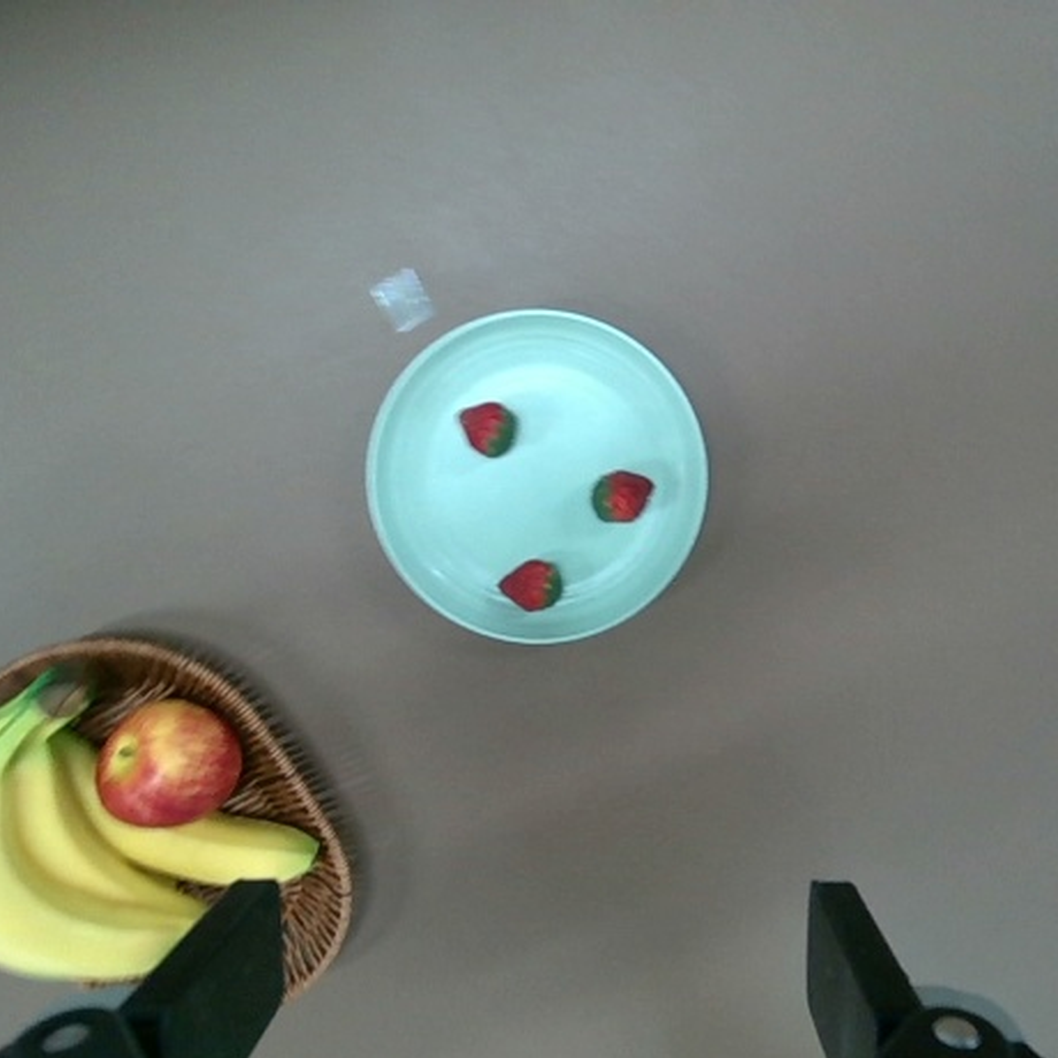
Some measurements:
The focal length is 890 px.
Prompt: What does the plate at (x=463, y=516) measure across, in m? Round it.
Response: ~0.20 metres

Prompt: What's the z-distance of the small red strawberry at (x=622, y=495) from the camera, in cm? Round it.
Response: ~52 centimetres

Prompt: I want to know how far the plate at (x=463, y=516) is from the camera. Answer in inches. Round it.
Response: ~21 inches

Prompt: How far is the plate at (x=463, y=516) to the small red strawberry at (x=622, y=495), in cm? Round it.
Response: ~10 centimetres

